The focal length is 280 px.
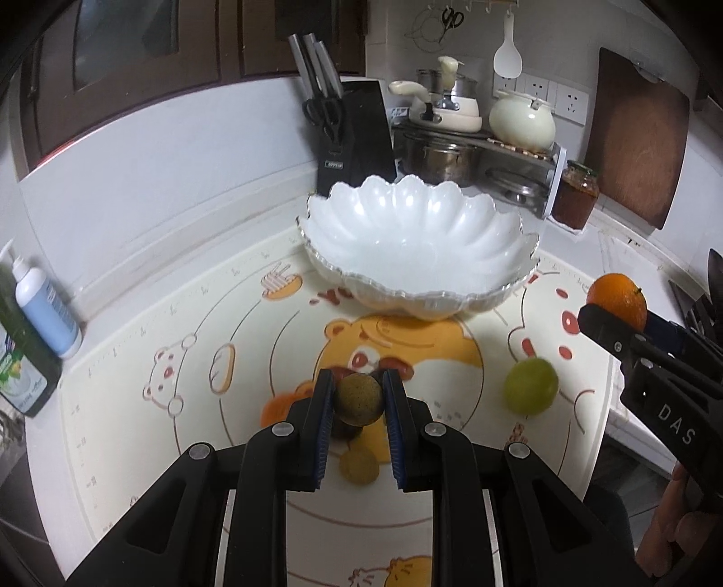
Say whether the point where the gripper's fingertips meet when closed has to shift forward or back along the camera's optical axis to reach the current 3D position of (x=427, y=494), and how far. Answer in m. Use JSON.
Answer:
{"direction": "forward", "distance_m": 0.027}

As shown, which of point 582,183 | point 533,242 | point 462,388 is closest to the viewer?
point 462,388

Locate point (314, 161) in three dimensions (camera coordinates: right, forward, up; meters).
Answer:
(-0.091, 0.519, 0.303)

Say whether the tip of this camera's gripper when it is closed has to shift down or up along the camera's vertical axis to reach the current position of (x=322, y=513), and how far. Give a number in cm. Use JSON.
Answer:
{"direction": "down", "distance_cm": 10.6}

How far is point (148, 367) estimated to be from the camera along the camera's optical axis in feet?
0.749

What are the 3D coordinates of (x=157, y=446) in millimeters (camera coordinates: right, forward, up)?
(-174, 171, -121)

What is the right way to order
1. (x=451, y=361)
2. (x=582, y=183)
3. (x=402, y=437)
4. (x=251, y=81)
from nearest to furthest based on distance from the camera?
(x=402, y=437) < (x=451, y=361) < (x=251, y=81) < (x=582, y=183)

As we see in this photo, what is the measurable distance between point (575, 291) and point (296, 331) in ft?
1.248

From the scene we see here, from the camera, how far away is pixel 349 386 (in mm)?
109

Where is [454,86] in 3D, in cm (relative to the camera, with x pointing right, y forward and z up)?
(19.6, 40.7, 44.9)

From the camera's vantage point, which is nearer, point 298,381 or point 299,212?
point 298,381

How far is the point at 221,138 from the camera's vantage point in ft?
1.134

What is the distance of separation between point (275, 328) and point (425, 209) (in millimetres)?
285

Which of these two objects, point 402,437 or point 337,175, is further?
point 337,175

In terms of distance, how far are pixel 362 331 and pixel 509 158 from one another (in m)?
0.659

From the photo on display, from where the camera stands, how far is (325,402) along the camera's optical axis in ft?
0.302

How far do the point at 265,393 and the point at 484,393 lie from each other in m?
0.188

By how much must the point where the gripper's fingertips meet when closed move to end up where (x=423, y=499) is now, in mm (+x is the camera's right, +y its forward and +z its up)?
(45, 25, -99)

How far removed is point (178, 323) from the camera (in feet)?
0.901

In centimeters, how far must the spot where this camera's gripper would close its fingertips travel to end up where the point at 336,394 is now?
2.2

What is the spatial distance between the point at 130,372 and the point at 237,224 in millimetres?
308

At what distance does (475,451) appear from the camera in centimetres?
6.7

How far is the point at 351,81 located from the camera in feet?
1.294

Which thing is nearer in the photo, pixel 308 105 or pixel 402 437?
pixel 402 437

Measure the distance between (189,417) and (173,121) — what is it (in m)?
0.391

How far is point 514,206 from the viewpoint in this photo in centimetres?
52.8

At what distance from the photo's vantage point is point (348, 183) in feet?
1.522
